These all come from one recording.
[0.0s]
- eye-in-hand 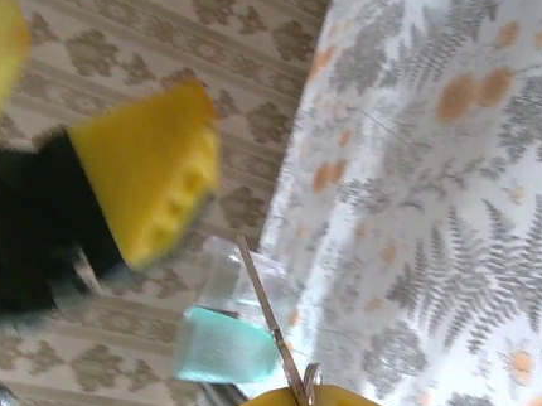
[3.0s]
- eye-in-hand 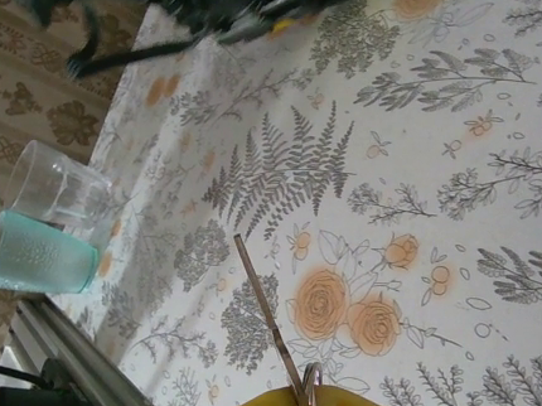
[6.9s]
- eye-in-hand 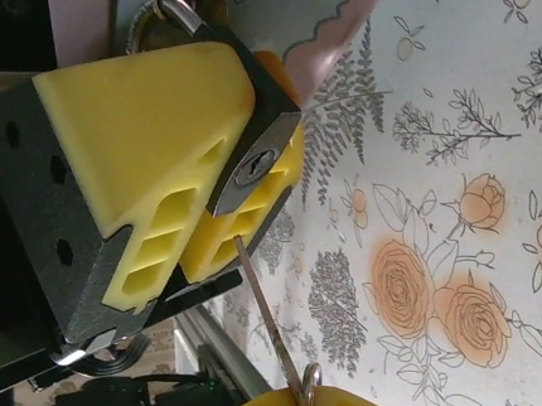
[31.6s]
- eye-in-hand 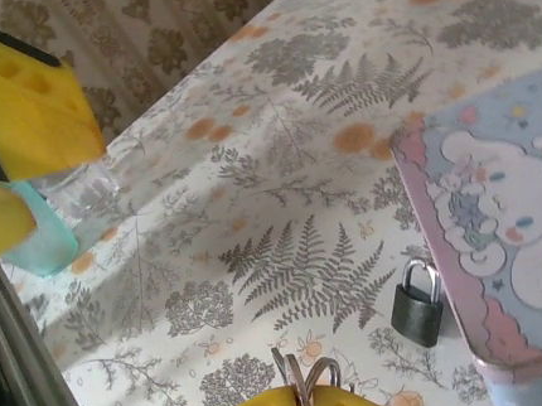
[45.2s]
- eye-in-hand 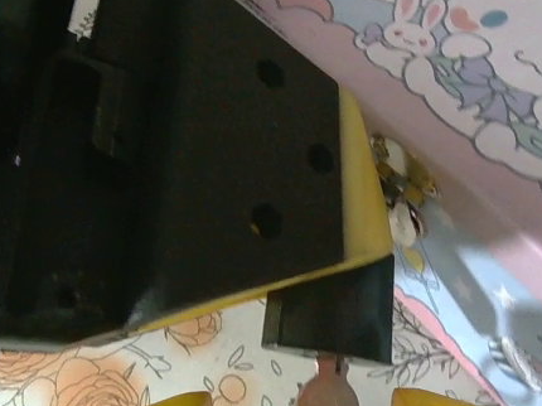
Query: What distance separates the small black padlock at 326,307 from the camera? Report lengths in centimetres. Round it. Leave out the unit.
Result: 10
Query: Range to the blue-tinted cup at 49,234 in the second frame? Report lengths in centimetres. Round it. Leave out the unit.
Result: 51
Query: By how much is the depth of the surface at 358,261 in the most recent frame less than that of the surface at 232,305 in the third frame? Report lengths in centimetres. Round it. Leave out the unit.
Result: 34
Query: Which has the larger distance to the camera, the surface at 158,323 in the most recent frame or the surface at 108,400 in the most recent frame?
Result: surface at 108,400 in the most recent frame
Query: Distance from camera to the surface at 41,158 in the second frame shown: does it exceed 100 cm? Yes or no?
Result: no
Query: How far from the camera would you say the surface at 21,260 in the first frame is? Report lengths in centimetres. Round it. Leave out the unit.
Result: 16
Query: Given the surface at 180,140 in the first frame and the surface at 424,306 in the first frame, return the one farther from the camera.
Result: surface at 424,306 in the first frame
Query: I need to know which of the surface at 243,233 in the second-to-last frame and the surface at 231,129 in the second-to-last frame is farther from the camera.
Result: surface at 231,129 in the second-to-last frame
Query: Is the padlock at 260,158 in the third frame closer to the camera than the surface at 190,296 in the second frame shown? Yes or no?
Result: yes
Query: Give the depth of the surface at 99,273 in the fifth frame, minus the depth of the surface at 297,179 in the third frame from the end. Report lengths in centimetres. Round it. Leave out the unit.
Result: -7
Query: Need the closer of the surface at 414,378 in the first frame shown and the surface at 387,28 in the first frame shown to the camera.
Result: surface at 414,378 in the first frame shown
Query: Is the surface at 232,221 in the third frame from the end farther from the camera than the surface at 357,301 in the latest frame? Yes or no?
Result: yes
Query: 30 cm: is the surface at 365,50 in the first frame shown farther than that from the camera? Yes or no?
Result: yes
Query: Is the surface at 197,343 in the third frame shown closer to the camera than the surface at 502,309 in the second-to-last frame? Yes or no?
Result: no
